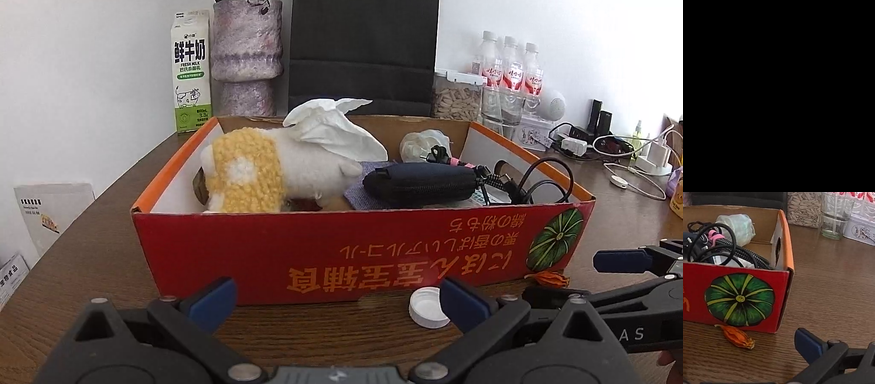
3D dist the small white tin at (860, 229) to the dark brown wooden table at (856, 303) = 12.2 inches
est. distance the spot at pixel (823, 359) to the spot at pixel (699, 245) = 6.1 inches
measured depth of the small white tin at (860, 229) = 19.1 inches
